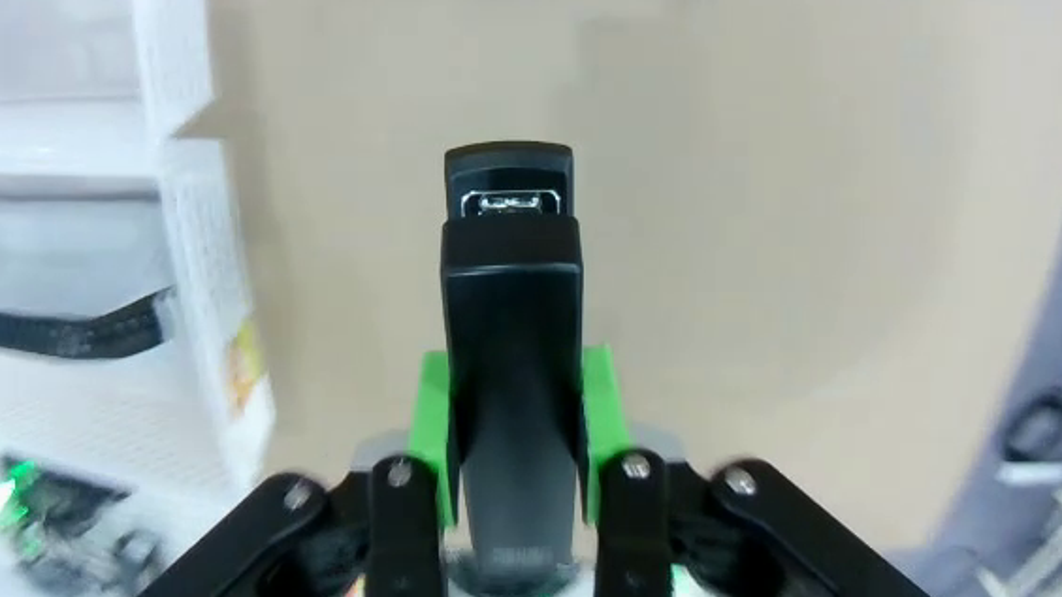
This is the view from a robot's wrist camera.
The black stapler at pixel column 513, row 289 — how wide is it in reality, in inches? The breadth of the black stapler at pixel column 513, row 289 is about 1.0 in.
